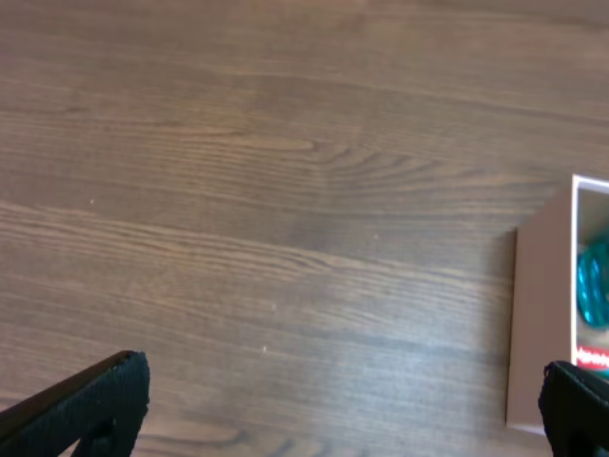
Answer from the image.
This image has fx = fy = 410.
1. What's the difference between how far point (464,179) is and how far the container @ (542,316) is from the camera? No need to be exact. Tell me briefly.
In this image, point (464,179) is behind the container @ (542,316) by roughly 0.12m.
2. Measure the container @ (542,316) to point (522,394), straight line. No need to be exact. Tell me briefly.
Point (522,394) lies at a distance from the container @ (542,316) of about 0.06m.
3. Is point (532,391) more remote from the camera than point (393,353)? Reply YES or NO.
NO
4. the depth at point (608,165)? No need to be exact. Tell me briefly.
In camera coordinates, point (608,165) has a depth of 0.42m.
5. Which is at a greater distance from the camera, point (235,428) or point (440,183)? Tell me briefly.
Between point (235,428) and point (440,183), the more distant from the lens is point (440,183).
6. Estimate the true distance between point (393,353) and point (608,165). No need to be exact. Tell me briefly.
The straight-line distance between point (393,353) and point (608,165) is 0.32m.
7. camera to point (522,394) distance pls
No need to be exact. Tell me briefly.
Relative to the camera, point (522,394) sits at a depth of 0.30m.
